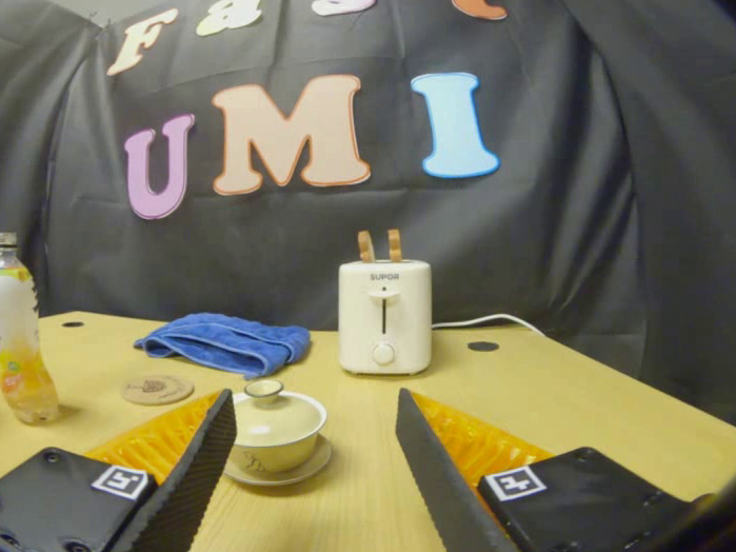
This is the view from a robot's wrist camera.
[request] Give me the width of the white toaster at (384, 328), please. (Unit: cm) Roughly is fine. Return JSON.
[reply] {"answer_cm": 14}
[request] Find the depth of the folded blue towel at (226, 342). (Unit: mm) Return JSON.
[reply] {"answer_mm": 535}
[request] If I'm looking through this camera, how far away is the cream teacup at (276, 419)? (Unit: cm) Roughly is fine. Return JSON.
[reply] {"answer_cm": 22}
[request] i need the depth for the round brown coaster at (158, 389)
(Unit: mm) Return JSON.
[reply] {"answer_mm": 391}
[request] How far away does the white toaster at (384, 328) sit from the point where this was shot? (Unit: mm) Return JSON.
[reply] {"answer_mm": 470}
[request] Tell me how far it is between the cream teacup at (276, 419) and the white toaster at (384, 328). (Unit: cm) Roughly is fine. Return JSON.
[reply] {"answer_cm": 28}
